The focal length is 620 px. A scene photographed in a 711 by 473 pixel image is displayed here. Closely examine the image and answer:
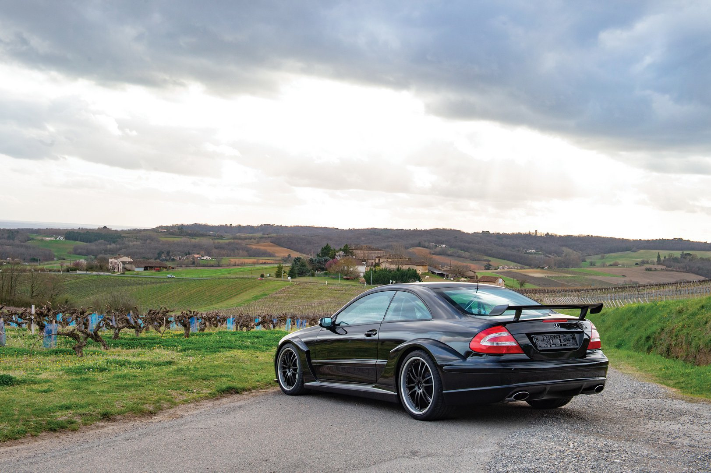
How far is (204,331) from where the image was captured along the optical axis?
27.3m

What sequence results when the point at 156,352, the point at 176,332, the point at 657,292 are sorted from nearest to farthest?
1. the point at 156,352
2. the point at 176,332
3. the point at 657,292

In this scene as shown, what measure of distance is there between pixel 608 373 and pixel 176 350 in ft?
31.9

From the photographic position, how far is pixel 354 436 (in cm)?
616

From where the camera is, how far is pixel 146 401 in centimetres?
805

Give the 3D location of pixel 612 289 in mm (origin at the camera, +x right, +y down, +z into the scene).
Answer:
(23700, 4865, 56812)

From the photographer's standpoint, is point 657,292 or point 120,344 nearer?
point 120,344

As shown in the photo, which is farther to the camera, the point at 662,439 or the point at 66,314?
the point at 66,314

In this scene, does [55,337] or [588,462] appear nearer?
[588,462]

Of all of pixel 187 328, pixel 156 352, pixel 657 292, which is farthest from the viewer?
pixel 657 292

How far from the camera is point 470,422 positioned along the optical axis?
6730mm

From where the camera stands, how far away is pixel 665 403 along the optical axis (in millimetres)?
8297

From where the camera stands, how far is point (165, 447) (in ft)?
19.2

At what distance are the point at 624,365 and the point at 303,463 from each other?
11.0 m

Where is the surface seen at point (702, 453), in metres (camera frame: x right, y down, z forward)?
(2.97, 1.86, 5.29)

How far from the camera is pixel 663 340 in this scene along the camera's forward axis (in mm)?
15375

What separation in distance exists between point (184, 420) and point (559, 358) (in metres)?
4.32

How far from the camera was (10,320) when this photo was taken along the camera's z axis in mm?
23219

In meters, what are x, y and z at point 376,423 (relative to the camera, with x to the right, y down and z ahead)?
(0.23, 2.06, 6.77)

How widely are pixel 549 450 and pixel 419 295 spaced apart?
2625 mm

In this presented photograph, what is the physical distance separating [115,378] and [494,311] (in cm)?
612

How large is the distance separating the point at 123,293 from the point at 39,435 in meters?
49.4

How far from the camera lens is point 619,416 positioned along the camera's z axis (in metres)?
7.20
